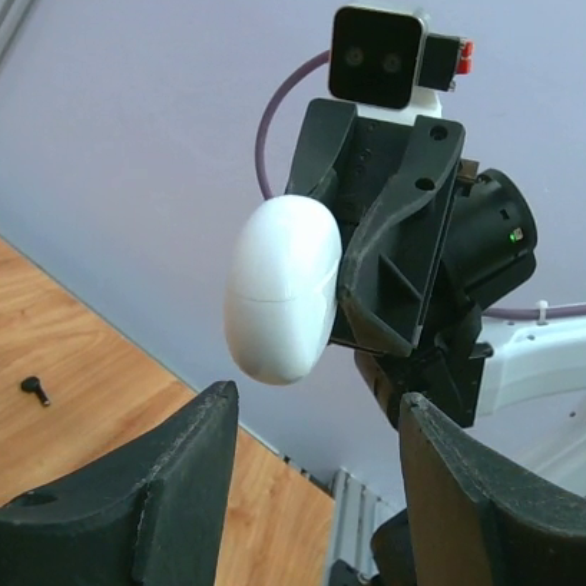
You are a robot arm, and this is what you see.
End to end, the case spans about 46 mm.
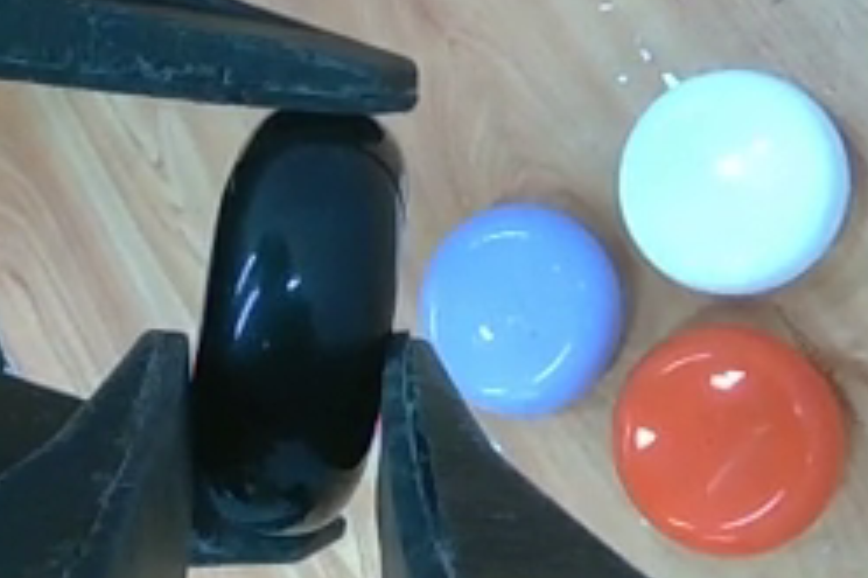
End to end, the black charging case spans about 52 mm.
